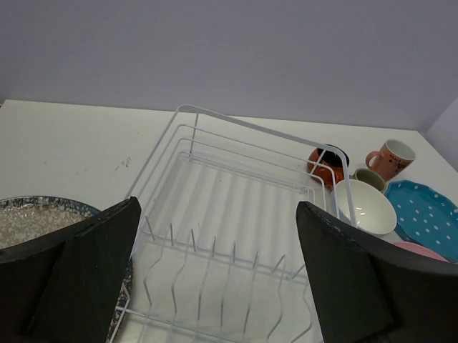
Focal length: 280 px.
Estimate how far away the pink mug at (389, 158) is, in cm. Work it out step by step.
Real size ≈ 6.5 cm
Endpoints: (381, 148), (400, 171)
Size in the image = √((400 - 381)² + (171 - 148)²) = 30 px
Distance = focal length · real size / size in the image = 280 · 6.5 / 30 = 60.7 cm
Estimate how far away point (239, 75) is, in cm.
62.0
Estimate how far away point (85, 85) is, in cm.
57.5
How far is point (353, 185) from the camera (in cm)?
53.4
